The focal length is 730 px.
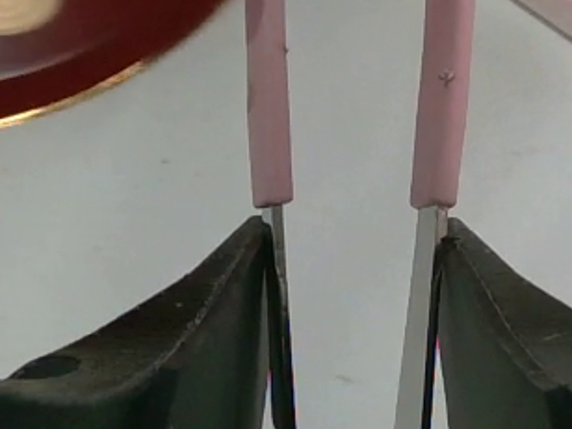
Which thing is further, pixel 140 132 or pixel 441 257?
pixel 140 132

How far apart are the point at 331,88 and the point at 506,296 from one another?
0.211 m

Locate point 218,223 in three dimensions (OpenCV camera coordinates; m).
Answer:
(-0.027, 0.003, 0.310)

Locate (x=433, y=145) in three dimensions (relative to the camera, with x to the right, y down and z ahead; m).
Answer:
(0.029, -0.013, 0.139)

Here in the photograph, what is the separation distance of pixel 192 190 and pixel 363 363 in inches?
4.89

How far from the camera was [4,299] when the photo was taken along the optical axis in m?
0.299

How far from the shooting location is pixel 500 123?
0.326m

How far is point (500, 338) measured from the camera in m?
0.084

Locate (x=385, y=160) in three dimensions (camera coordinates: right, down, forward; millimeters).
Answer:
(44, -24, 318)

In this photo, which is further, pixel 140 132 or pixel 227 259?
pixel 140 132

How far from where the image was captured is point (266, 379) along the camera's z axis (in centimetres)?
13.2

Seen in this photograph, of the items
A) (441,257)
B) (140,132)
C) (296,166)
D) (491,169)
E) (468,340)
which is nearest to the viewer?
(468,340)

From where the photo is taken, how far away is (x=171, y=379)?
72 mm

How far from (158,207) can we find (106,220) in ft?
0.067

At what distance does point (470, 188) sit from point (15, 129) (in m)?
0.196

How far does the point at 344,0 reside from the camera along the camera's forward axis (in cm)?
28.6

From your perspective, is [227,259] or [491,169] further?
[491,169]

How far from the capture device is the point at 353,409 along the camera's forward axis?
0.367m

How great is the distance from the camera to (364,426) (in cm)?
37.3

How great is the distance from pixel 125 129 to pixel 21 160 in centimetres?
3.9

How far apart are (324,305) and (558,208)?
0.127m

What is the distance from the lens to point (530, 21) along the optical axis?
0.310 m

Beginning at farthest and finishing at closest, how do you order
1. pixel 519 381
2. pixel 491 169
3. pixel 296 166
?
pixel 491 169
pixel 296 166
pixel 519 381
